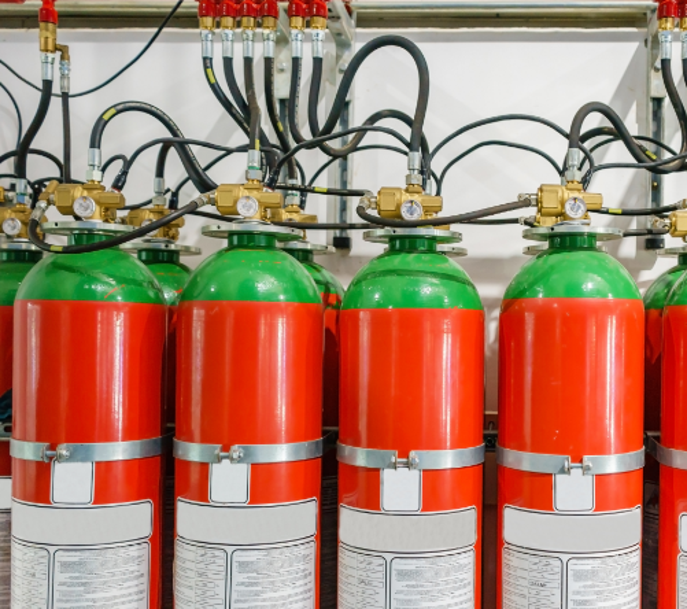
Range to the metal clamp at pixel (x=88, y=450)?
1.8 meters
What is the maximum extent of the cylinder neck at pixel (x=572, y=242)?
0.1 meters
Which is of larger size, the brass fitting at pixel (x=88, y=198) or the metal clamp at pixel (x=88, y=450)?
The metal clamp
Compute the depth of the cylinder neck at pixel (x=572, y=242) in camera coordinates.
1.8 meters
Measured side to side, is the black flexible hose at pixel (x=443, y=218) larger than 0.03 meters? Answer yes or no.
No
